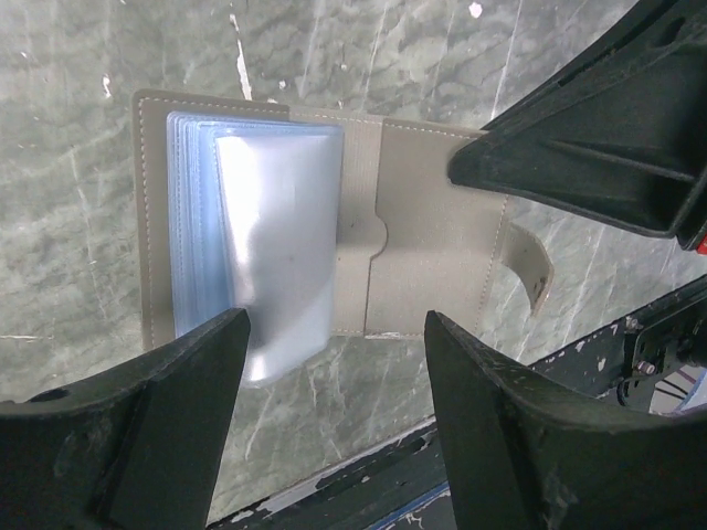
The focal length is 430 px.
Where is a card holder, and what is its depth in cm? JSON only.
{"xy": [423, 242], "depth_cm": 19.8}
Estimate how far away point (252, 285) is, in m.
0.155
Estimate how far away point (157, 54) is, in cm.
15.2
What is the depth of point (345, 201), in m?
0.193
